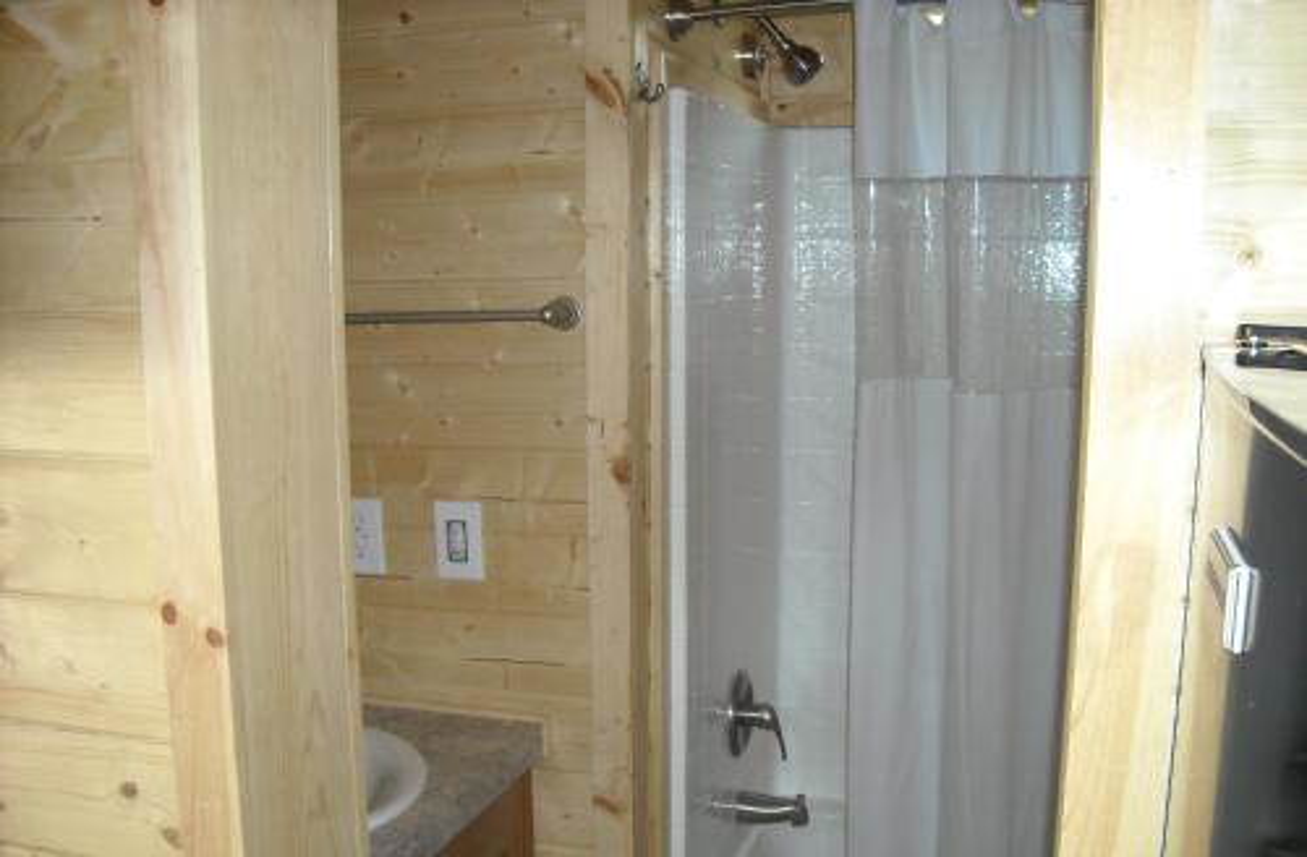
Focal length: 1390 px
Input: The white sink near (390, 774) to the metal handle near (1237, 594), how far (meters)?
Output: That's roughly 1.292m.
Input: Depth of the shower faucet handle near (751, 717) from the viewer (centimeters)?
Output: The shower faucet handle near (751, 717) sits about 242.1cm away.
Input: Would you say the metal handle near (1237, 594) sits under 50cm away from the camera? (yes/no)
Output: no
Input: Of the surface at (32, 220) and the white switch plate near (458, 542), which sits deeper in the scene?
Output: The white switch plate near (458, 542), it's more distant.
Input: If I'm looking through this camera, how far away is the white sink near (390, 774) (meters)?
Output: Roughly 1.949m.
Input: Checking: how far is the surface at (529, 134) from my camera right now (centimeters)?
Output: Its depth is about 199.9cm.
